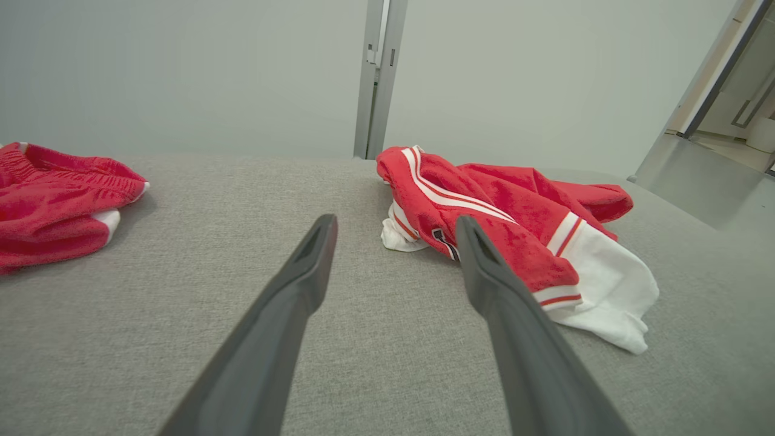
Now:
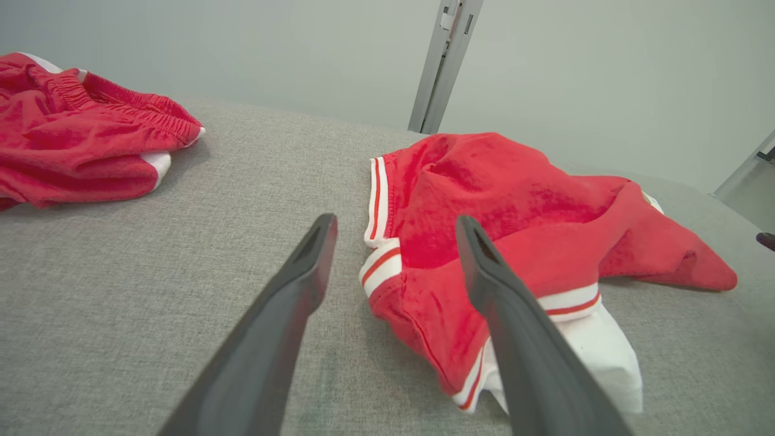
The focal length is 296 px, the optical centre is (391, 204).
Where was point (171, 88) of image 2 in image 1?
[111, 145]
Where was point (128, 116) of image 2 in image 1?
[75, 181]
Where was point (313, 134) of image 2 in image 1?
[254, 173]
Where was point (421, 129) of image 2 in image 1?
[366, 154]
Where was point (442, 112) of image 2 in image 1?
[383, 135]
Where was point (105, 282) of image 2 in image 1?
[71, 330]
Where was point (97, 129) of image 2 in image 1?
[49, 197]
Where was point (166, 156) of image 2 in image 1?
[115, 212]
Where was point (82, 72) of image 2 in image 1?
[23, 145]
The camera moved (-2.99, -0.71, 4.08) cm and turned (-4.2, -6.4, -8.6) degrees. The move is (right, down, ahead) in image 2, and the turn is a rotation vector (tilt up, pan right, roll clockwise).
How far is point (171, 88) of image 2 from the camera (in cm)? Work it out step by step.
Match in image 1: (111, 145)
Lens distortion: too large to triangulate
Depth ≈ 61.9 cm
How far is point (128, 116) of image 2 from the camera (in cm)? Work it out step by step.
Match in image 1: (75, 181)
Lens distortion: too large to triangulate
Depth ≈ 20.4 cm
